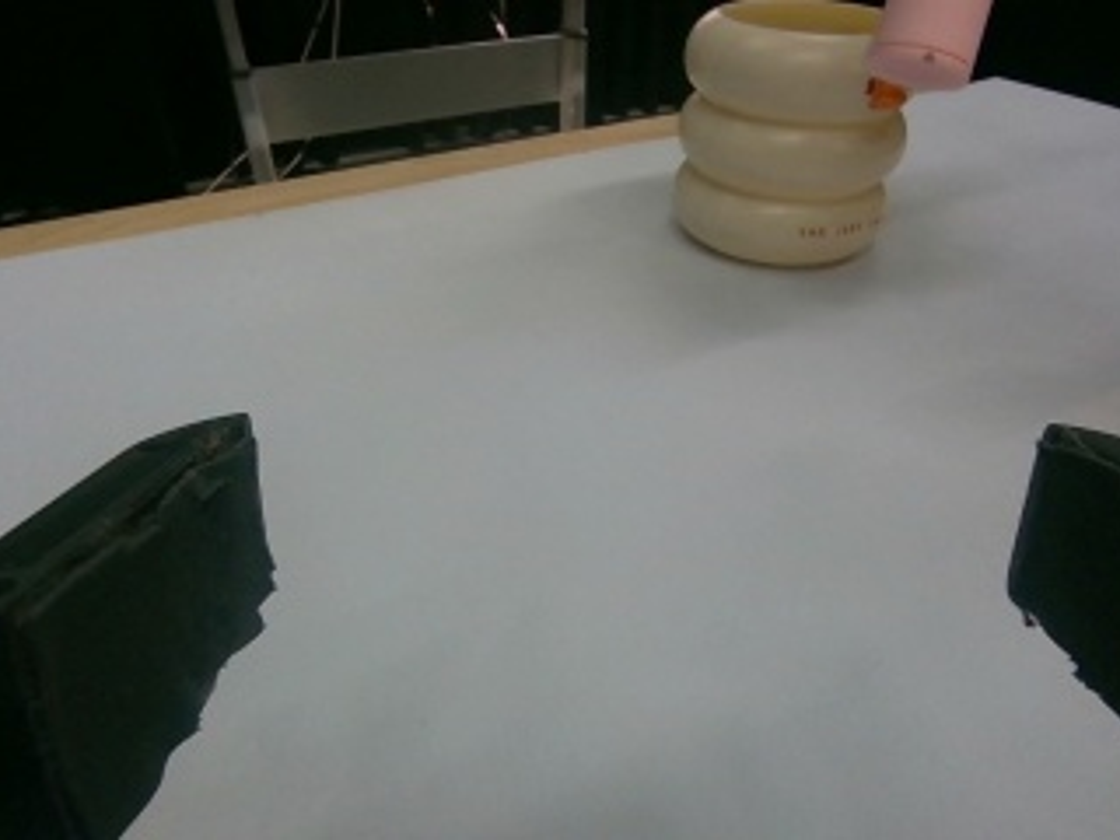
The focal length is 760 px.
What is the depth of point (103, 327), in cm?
30.9
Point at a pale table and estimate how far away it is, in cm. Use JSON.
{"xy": [526, 435], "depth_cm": 25.7}
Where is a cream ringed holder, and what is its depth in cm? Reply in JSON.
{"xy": [789, 148], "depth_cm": 31.8}
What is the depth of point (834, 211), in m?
0.335
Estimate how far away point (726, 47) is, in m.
0.313
